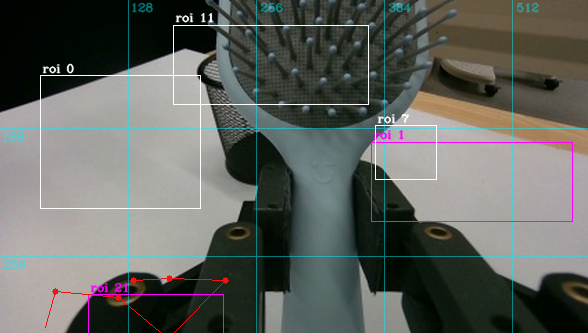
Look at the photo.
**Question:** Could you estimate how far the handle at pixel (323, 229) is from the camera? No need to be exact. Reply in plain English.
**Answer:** 9 centimeters or so.

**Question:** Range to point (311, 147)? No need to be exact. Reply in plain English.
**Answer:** 9 centimeters or so.

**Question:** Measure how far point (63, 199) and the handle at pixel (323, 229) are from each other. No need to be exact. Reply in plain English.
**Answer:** My estimate is 29 centimeters.

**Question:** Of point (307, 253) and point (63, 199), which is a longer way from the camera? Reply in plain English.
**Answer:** Point (63, 199).

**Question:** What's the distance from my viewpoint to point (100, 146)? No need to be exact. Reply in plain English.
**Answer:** It's roughly 34 centimeters from the lens.

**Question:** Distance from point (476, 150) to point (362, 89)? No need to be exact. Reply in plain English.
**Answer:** I get 26 centimeters.

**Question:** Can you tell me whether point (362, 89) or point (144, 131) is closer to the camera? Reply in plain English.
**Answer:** Point (362, 89) sits closer.

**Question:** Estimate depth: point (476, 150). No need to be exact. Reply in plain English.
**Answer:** 29 centimeters from the camera.

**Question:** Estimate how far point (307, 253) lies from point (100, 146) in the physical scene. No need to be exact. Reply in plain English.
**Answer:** I get 34 centimeters.

